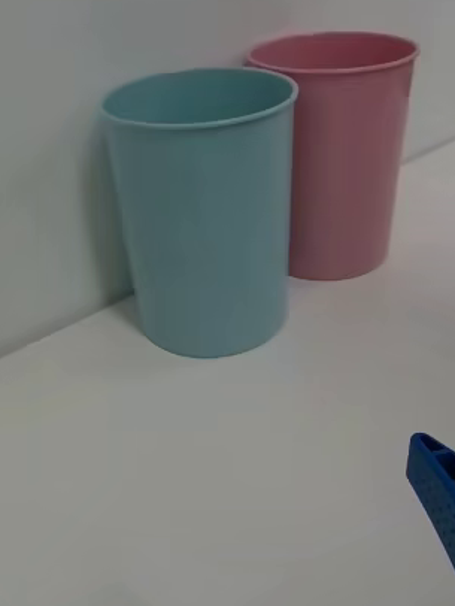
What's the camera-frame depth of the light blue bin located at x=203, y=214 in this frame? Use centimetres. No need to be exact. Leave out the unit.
46
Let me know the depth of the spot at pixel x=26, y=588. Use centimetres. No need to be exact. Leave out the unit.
37
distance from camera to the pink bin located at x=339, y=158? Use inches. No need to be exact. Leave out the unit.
22
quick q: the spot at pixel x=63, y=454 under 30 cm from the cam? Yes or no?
no
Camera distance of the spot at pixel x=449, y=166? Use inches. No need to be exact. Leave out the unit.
34
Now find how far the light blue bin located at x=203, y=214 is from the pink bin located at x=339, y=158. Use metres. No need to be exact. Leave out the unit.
0.17
